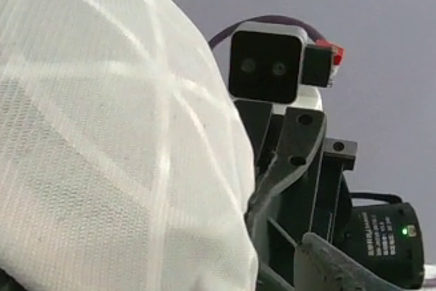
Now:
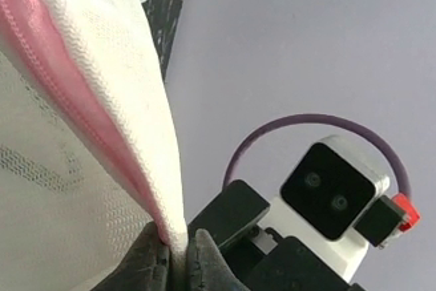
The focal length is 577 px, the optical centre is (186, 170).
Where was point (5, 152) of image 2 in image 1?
hidden
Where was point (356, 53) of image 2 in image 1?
out of view
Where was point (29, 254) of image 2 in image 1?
hidden
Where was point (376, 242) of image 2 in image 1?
moved
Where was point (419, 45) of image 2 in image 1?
out of view
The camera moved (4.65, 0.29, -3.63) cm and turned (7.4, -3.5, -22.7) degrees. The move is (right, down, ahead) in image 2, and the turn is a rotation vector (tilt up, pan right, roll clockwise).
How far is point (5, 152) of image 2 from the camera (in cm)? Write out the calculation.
Same point in image 1: hidden, so can't triangulate
Estimated depth: about 18.5 cm
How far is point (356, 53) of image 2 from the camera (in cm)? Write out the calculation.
Same point in image 1: out of view, so can't triangulate
Estimated depth: about 80.5 cm
